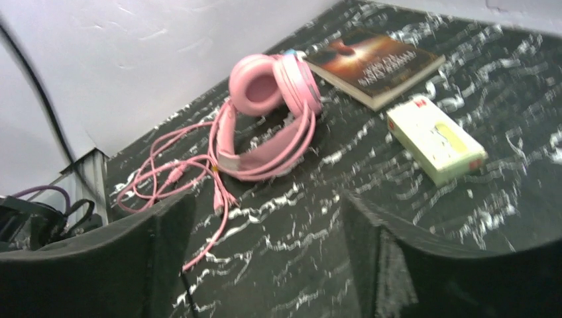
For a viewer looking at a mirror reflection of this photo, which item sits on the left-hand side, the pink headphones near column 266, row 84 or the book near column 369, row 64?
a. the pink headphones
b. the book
b

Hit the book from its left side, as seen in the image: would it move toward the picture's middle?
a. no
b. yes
a

